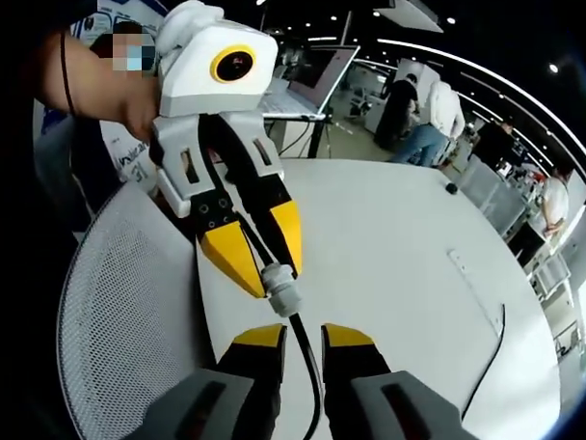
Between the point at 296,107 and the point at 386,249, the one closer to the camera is the point at 386,249.
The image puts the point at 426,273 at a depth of 37 cm.
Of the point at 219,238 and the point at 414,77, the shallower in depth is the point at 219,238.
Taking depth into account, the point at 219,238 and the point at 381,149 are 376 cm apart.
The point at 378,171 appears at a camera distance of 68 cm.
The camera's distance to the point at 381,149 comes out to 325 cm.
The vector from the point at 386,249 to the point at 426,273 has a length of 11 cm.
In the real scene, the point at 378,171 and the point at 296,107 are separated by 37 cm, point to point.
